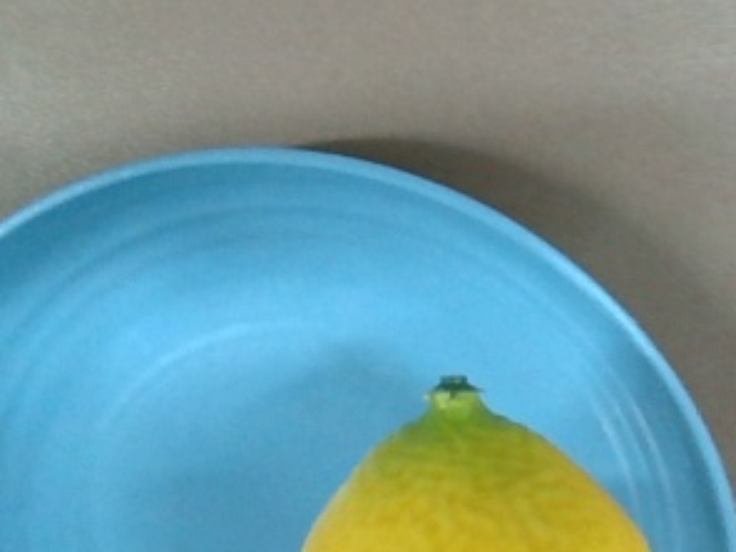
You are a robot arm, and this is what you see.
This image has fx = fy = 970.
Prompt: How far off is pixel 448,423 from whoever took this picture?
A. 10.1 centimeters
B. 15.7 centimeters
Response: B

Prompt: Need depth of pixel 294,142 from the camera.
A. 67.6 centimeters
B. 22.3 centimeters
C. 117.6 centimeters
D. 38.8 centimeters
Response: B

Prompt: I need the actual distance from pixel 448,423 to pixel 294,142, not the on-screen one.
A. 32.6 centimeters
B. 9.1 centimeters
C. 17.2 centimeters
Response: B

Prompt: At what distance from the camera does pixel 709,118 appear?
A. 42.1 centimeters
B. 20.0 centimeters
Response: B

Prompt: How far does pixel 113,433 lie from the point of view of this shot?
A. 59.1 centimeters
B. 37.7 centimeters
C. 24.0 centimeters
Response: C

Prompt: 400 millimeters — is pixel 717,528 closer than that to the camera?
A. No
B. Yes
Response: B

